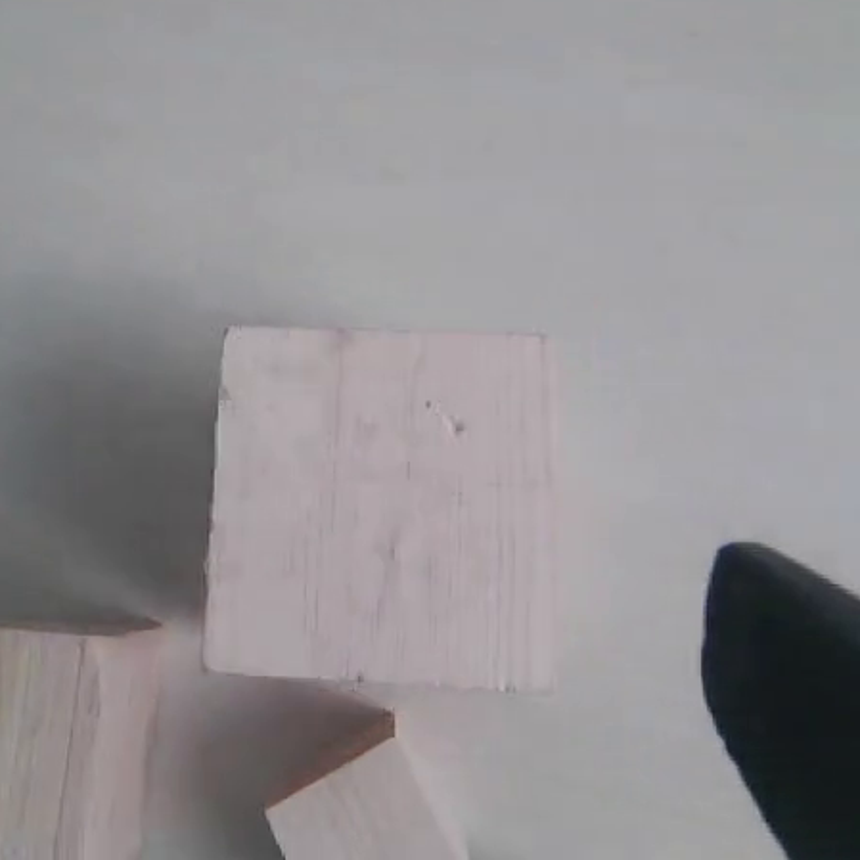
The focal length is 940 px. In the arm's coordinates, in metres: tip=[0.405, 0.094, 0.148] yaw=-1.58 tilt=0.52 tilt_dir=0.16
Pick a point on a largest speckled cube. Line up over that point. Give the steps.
Largest speckled cube: pixel (380, 506)
Going straight down, the gripper lands at: (352, 580)
Gap right in the image ≈ 0.006 m
Gap up in the image ≈ 0.016 m
Image right, in the arm's axes = (cos(yaw), sin(yaw)) = (cos(-1.58), sin(-1.58)) = (-0.009, -1.000)
Image up, in the arm's axes = (-sin(yaw), cos(yaw)) = (1.000, -0.009)
Move = gap right · image right + gap up · image up = 0.006 · (-0.009, -1.000) + 0.016 · (1.000, -0.009) = (0.016, -0.006) m
Target = tip + move = (0.405, 0.094) + (0.016, -0.006) = (0.421, 0.088) m
Distance to move = √(0.016² + (-0.006)²) = 0.017 m
Already lined up (within 0.02 m)? 0.017 < 0.02, so yes
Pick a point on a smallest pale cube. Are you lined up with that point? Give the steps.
Smallest pale cube: pixel (366, 813)
Going straight down, the gripper lands at: (352, 580)
Gap right in the image ≈ 0.003 m
Gap up in the image ≈ -0.061 m
Image right, in the arm's axes = (cos(yaw), sin(yaw)) = (cos(-1.58), sin(-1.58)) = (-0.009, -1.000)
Image up, in the arm's axes = (-sin(yaw), cos(yaw)) = (1.000, -0.009)
Move = gap right · image right + gap up · image up = 0.003 · (-0.009, -1.000) + (-0.061) · (1.000, -0.009) = (-0.061, -0.002) m
Target = tip + move = (0.405, 0.094) + (-0.061, -0.002) = (0.344, 0.092) m
Distance to move = √((-0.061)² + (-0.002)²) = 0.061 m
Lined up (within 0.02 m)? 0.061 ≥ 0.02, so no
